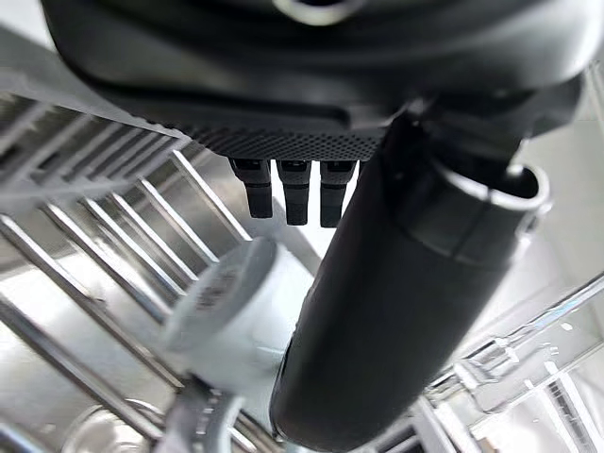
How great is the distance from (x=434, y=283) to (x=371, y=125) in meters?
0.030

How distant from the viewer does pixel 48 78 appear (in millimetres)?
94

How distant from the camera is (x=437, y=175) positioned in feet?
0.139

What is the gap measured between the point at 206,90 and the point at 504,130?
48mm

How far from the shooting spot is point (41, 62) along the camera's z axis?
0.280 ft

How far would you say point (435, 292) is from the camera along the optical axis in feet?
0.160

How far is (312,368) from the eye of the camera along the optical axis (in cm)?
6.7

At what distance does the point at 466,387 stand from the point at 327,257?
41.5 centimetres

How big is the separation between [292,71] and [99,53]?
29 mm

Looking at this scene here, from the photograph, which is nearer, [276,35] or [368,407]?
[276,35]

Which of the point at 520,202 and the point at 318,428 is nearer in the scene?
the point at 520,202

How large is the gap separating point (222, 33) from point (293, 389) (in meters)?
0.077

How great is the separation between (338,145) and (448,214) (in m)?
0.041

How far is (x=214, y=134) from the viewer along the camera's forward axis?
70 millimetres

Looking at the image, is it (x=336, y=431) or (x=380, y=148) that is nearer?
(x=380, y=148)

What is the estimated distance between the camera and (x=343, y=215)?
0.057m

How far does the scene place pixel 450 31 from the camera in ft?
0.120

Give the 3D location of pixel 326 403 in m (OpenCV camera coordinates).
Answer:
(0.003, 0.039, 0.068)

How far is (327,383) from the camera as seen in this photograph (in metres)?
0.065

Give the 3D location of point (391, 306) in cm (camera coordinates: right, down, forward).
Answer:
(1.4, 1.2, 5.2)

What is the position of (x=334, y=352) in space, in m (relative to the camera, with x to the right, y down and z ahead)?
(0.004, 0.024, 0.061)
